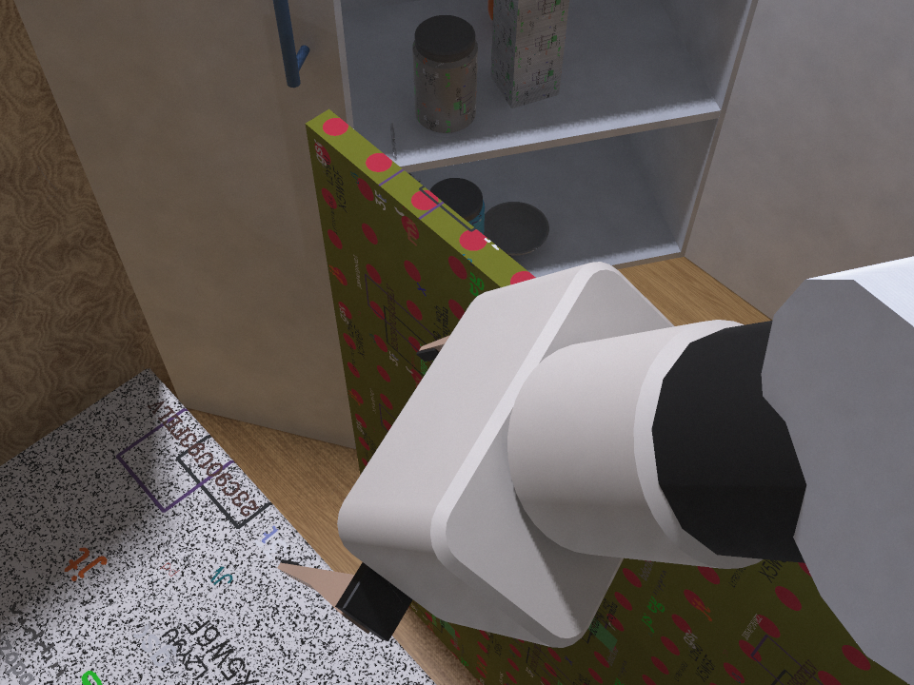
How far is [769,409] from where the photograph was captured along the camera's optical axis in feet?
0.62

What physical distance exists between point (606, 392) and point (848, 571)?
0.229ft

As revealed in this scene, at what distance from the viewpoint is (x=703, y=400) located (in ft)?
0.68

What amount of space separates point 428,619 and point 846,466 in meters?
1.11

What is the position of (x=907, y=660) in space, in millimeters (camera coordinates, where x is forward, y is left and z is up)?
(161, -70, -49)

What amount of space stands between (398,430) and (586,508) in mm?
83

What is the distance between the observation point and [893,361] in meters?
0.15

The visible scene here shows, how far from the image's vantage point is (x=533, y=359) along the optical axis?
0.27 metres

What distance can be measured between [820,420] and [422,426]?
13.9 cm

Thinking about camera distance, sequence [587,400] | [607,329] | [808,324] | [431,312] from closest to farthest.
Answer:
1. [808,324]
2. [587,400]
3. [607,329]
4. [431,312]

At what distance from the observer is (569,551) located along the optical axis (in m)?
0.27

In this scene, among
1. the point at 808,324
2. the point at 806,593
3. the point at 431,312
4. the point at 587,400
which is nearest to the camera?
the point at 808,324

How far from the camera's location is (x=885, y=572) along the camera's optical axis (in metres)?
0.16

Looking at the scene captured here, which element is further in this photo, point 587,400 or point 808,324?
point 587,400

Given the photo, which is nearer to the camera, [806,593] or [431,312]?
[806,593]

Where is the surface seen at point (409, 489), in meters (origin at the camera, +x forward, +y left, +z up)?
(0.271, 0.012, -0.038)

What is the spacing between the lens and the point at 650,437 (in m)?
0.22

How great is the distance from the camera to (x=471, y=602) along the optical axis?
0.27 meters

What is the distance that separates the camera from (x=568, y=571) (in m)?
0.27

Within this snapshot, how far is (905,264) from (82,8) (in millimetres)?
847

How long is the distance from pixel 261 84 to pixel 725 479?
76.0 centimetres

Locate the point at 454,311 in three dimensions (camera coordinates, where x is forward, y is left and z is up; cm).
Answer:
(67.3, 0.2, 2.0)

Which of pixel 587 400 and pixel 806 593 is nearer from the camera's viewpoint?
pixel 587 400
